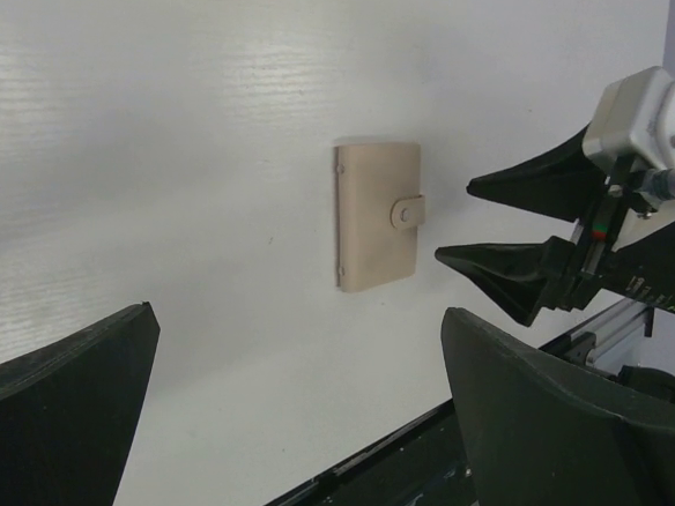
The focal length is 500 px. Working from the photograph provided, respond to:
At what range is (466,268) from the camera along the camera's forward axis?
351mm

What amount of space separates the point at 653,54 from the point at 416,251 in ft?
1.687

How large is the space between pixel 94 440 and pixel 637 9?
0.746 m

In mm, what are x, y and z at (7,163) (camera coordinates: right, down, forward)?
(-152, -41, 223)

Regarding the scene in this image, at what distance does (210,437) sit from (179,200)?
154 millimetres

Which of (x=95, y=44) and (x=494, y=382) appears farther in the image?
(x=95, y=44)

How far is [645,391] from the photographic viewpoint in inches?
20.76

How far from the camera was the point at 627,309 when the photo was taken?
0.764 m

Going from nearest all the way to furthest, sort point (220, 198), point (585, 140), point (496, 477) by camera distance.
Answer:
point (496, 477)
point (585, 140)
point (220, 198)

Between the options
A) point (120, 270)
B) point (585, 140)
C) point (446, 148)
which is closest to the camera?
point (585, 140)

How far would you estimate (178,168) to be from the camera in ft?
0.910

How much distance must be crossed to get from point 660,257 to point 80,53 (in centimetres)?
31.2

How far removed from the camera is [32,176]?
231mm

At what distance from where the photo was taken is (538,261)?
0.937ft

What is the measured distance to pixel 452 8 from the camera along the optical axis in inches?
15.93

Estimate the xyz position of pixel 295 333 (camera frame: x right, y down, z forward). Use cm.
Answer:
(-3.0, 5.7, 35.2)

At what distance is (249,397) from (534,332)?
1.258 ft

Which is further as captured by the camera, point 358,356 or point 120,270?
point 358,356

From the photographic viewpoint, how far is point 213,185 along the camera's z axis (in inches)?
11.55

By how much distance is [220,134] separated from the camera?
0.291 m

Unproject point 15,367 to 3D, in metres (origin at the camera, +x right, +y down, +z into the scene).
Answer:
(-0.061, 0.022, 0.092)

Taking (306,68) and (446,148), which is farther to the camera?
(446,148)

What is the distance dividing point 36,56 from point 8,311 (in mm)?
121
